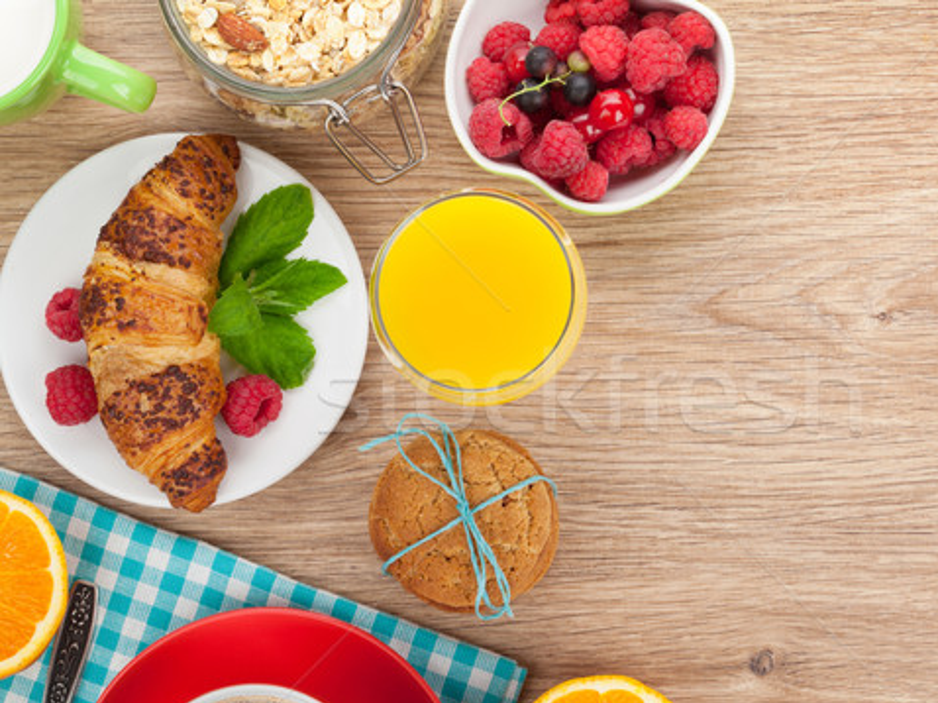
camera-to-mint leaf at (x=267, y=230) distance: 0.512 m
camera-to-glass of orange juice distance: 0.518 m
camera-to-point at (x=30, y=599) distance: 0.510 m
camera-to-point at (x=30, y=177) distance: 0.536 m
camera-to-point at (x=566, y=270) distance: 0.518 m
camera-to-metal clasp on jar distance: 0.516 m
